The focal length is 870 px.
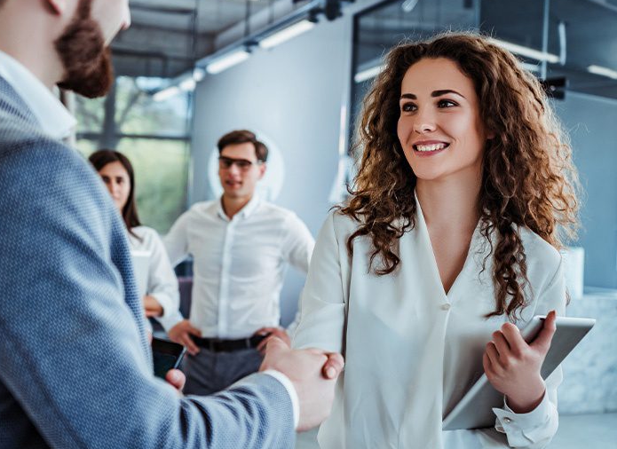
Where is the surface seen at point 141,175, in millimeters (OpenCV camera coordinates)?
(-1211, -357, 6265)

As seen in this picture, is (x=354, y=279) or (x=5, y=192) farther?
(x=354, y=279)

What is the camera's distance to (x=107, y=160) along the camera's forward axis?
4396 mm

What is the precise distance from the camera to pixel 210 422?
871 millimetres

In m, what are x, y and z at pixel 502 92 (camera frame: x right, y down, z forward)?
(0.40, -0.28, 1.82)

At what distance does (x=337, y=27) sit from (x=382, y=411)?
635cm

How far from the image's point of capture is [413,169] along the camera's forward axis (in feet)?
5.89

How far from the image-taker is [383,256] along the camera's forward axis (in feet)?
5.50

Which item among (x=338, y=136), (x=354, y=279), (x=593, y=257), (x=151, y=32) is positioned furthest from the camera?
(x=338, y=136)

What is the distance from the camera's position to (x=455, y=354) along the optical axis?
162 centimetres

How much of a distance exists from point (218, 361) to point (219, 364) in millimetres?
14

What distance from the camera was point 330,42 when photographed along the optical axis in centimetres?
758

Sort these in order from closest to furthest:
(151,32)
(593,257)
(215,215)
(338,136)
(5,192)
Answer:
(5,192)
(215,215)
(593,257)
(151,32)
(338,136)

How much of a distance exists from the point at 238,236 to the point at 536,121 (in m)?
2.73

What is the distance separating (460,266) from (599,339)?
13.3ft

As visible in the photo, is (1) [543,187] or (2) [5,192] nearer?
(2) [5,192]

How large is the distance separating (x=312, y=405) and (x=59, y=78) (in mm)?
481

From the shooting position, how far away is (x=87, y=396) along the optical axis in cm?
78

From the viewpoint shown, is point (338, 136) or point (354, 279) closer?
point (354, 279)

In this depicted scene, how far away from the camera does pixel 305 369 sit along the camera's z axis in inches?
42.1

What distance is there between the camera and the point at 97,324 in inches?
31.0

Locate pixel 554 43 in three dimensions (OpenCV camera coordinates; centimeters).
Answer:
(159, -117, 566)

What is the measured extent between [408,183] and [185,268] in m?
4.75
